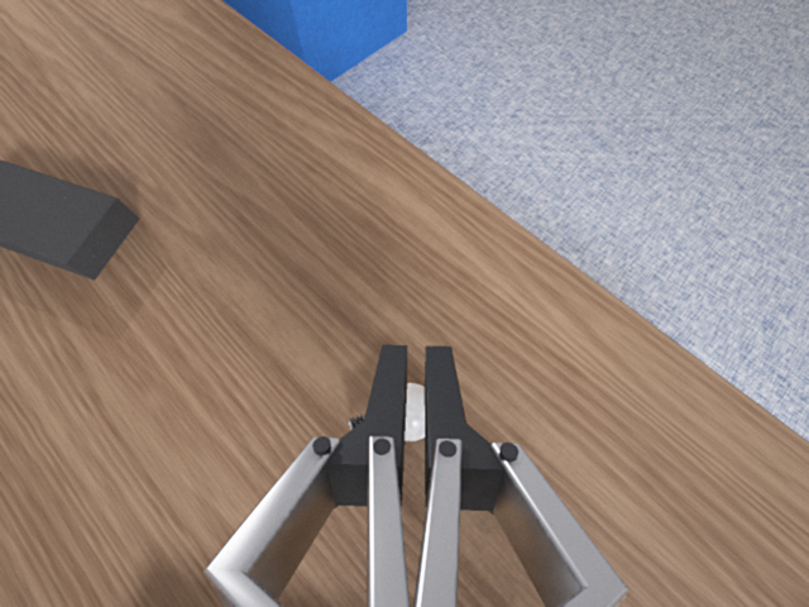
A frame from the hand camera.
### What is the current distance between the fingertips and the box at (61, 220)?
19.6 cm

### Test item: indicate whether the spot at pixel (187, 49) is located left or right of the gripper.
Left

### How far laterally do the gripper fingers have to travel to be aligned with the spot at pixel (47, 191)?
19.4 cm to the left

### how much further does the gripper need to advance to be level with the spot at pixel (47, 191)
8.7 cm

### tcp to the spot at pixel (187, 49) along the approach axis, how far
21.4 cm

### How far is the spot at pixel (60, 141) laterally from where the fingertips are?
22.5 cm to the left

